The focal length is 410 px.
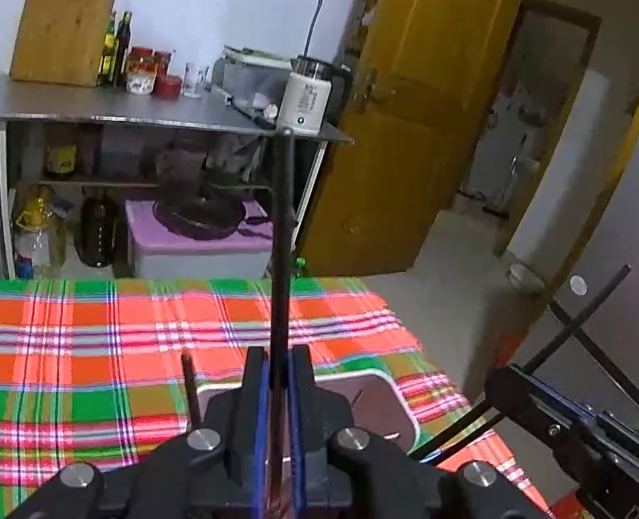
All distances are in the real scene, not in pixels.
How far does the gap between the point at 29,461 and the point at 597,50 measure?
10.666 ft

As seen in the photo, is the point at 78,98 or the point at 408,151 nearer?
the point at 78,98

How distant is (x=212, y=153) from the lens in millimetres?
1481

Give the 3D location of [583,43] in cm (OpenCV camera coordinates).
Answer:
(207.4, -160.4, 233.8)

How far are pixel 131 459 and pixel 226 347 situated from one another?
7.24 inches

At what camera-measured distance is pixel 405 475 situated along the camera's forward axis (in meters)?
0.068

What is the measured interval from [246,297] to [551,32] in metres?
3.424

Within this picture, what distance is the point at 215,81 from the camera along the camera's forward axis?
1.425 meters

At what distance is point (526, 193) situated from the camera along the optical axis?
9.095ft

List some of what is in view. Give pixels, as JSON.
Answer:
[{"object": "thin black chopstick", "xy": [281, 254]}]

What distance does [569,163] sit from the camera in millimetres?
2424

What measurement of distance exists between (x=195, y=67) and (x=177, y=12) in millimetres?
230

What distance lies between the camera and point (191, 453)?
7.4 cm

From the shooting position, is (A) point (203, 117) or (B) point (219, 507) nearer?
(B) point (219, 507)

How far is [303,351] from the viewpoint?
116mm

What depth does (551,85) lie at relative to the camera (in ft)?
9.583

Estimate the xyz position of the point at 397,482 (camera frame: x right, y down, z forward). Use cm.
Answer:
(1.5, 4.1, 6.6)

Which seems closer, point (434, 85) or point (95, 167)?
point (95, 167)
